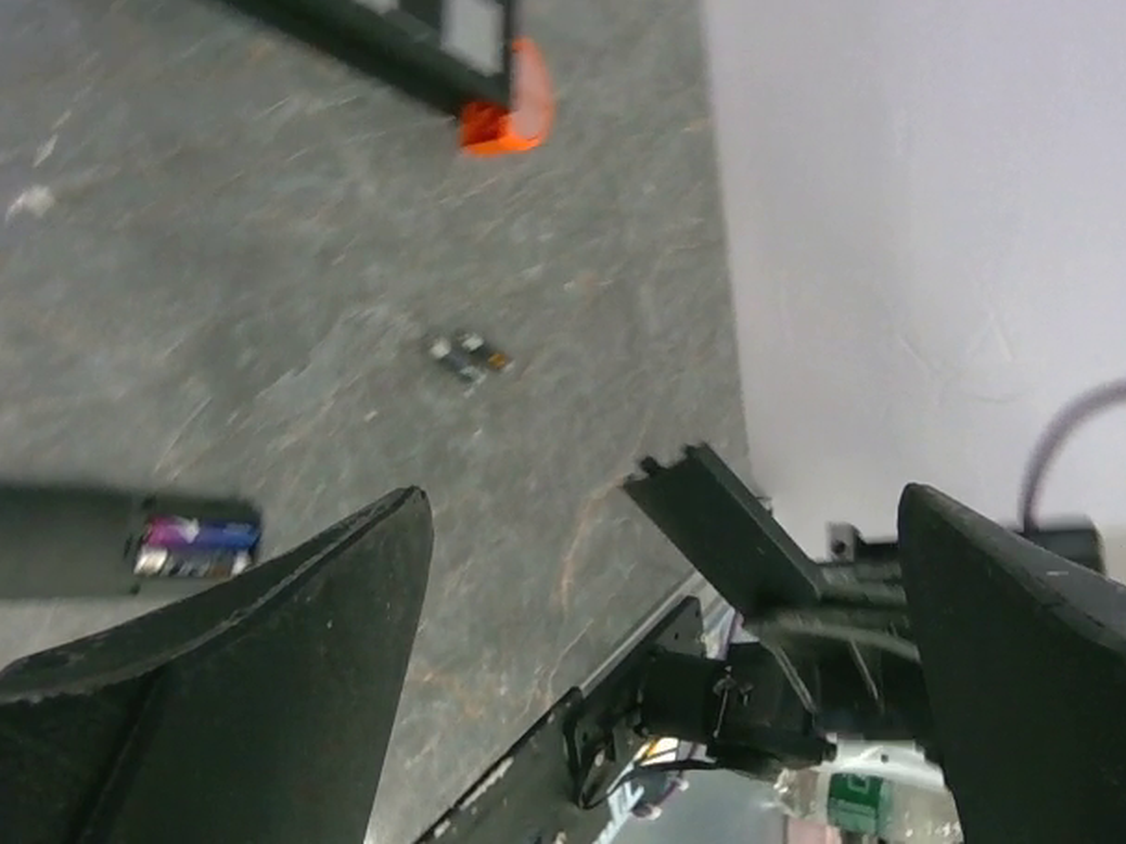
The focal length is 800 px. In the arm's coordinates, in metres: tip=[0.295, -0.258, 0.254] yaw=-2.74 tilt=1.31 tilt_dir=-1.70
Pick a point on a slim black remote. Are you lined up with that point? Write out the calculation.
Slim black remote: pixel (4, 538)
Where the gripper would land if lowered vertically: (22, 497)
Gap right in the picture ≈ -0.004 m
Gap up in the picture ≈ -0.014 m
Picture right, in the arm's axes = (cos(yaw), sin(yaw)) = (cos(-2.74), sin(-2.74)) = (-0.920, -0.391)
Picture up, in the arm's axes = (-sin(yaw), cos(yaw)) = (0.391, -0.920)
Move = gap right × picture right + gap up × picture up = -0.004 × (-0.920, -0.391) + (-0.014) × (0.391, -0.920) = (-0.002, 0.014) m
Target = tip + move = (0.295, -0.258) + (-0.002, 0.014) = (0.293, -0.244) m
Distance to move = √((-0.002)² + 0.014²) = 0.014 m
Lined up (within 0.02 m)? 0.014 < 0.02, so yes
